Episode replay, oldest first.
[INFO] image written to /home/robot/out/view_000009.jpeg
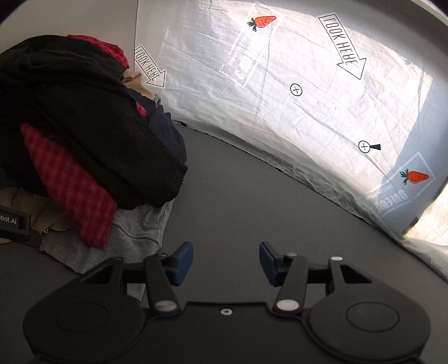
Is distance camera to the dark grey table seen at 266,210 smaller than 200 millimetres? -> No.
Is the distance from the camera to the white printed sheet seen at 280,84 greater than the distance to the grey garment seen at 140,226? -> Yes.
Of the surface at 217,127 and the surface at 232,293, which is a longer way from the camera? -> The surface at 217,127.
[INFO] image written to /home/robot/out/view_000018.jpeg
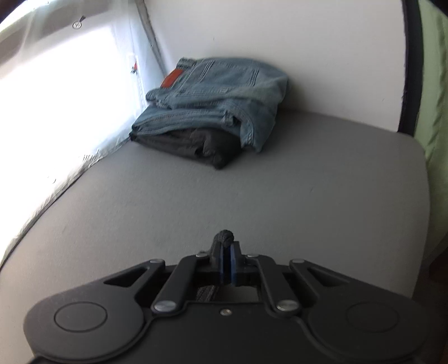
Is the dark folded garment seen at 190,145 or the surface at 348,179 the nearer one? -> The surface at 348,179.
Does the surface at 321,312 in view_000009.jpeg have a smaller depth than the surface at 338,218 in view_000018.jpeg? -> Yes.
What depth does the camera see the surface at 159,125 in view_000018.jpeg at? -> 407 millimetres.
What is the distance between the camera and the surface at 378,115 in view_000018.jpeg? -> 336 millimetres.
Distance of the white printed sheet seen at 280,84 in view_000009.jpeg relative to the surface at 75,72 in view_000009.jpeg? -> 392 millimetres.
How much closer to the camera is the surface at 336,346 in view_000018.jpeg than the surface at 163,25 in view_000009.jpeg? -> 357 millimetres.
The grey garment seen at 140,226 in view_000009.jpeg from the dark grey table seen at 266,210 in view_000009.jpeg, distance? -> 214 millimetres.
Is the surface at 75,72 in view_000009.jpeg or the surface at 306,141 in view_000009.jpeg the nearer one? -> The surface at 75,72 in view_000009.jpeg.
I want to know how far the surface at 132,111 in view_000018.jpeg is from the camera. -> 563 millimetres.
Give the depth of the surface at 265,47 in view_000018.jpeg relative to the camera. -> 385 millimetres.
